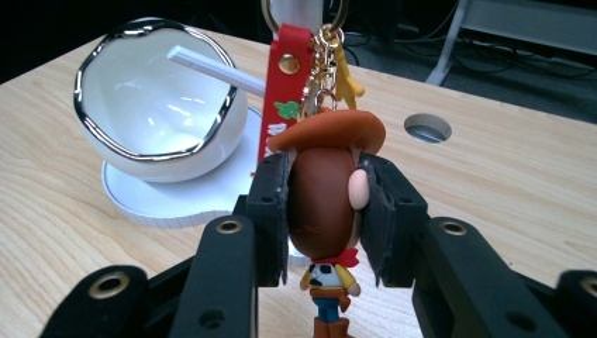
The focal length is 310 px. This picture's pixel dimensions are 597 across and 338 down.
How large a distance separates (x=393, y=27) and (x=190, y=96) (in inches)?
54.79

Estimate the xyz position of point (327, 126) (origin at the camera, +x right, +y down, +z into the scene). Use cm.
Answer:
(0.9, -1.3, 9.6)

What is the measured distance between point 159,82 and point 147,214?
124 mm

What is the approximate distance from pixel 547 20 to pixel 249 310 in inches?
64.24

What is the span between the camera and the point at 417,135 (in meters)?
0.331

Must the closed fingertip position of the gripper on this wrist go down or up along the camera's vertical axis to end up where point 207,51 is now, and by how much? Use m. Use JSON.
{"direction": "up", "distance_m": 0.106}

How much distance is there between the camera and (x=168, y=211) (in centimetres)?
25.7

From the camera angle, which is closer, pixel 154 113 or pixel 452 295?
pixel 452 295

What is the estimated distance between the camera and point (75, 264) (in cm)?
24.3

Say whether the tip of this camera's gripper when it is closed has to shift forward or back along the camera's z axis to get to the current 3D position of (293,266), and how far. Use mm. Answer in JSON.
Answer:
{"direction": "forward", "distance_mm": 121}

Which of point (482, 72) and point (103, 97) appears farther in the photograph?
point (482, 72)

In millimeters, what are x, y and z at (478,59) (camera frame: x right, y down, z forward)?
(967, -584, 1632)

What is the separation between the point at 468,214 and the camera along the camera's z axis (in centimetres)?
25.8

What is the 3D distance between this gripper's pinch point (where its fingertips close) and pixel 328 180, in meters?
0.019

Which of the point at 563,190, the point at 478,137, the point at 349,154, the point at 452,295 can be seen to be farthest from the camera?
the point at 478,137

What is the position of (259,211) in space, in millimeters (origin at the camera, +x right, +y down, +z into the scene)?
(-9, 11, 75)

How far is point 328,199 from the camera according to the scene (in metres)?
0.092

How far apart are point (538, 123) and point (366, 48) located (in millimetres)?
1557

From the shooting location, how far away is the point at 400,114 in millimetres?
351

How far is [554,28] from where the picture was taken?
3.948 ft

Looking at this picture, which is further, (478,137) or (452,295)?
(478,137)

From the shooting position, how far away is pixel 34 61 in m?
0.897

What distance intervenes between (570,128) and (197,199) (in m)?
0.389

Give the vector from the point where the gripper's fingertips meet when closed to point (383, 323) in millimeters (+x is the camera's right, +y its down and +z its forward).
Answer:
(49, 97, 92)

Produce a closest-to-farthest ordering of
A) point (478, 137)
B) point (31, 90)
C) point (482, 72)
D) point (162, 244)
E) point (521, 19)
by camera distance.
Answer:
point (162, 244)
point (478, 137)
point (31, 90)
point (521, 19)
point (482, 72)

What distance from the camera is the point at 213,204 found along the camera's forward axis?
0.260m

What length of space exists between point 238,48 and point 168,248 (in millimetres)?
338
